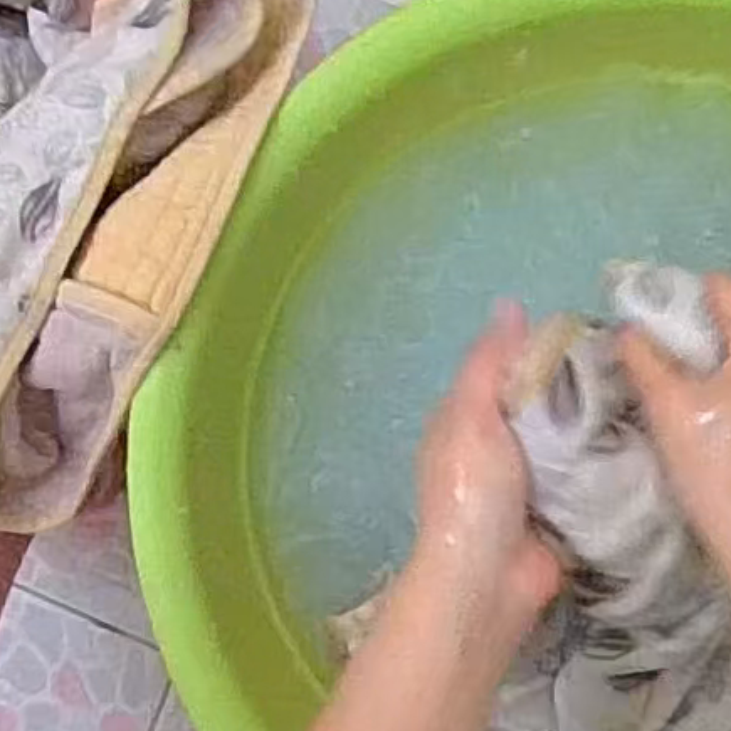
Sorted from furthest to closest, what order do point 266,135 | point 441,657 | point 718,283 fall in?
point 266,135, point 718,283, point 441,657

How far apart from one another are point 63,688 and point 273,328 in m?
0.335

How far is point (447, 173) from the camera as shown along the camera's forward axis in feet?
1.739

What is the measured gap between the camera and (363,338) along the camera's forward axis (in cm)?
55.1

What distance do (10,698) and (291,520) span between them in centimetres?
29.7

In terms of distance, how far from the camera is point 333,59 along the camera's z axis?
47.9 cm

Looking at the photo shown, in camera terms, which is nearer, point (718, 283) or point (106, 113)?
point (718, 283)

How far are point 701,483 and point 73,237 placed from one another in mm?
325

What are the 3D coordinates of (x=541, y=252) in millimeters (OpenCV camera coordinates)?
(98, -62, 535)

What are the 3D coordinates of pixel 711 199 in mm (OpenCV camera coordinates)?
(186, -89, 522)

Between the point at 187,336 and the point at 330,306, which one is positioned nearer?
the point at 187,336

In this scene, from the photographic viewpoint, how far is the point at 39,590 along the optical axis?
68.1cm

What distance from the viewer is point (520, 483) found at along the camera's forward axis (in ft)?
1.258

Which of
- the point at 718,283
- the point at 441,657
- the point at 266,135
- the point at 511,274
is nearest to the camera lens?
the point at 441,657

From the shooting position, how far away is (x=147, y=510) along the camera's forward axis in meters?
0.485

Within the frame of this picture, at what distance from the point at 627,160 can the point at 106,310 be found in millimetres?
289

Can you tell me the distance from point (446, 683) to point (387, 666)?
2.3 centimetres

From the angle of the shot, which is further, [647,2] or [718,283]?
[647,2]

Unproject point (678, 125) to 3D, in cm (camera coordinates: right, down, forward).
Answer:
(16.6, -12.8, 51.6)

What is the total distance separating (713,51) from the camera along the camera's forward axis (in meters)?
0.498

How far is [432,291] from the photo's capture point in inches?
21.52

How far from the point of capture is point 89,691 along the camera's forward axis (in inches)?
26.84

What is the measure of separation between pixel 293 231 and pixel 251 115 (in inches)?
2.99
